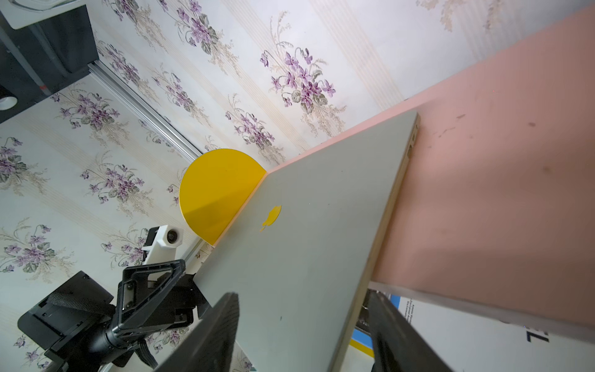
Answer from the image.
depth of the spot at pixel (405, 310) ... 304 mm
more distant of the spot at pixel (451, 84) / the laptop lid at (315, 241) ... the spot at pixel (451, 84)
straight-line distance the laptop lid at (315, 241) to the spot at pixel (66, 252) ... 747 mm
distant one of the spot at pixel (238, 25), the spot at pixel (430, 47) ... the spot at pixel (238, 25)
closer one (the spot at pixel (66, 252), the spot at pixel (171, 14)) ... the spot at pixel (171, 14)
